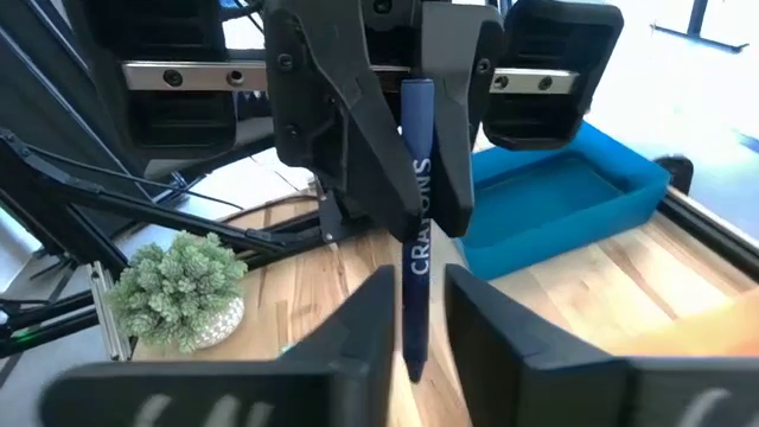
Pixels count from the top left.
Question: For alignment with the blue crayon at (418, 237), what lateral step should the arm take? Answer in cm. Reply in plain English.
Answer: Estimate: 0.3 cm left.

